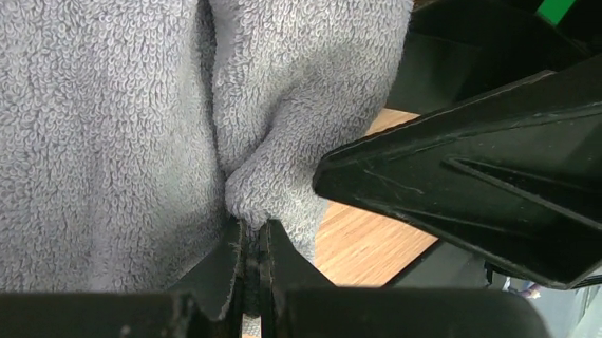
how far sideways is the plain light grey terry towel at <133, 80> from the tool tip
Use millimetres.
left 31 millimetres
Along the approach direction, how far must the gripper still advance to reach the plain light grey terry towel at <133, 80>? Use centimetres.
0.6 centimetres
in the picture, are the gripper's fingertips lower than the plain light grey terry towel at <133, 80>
yes
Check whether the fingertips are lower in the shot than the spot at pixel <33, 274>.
no
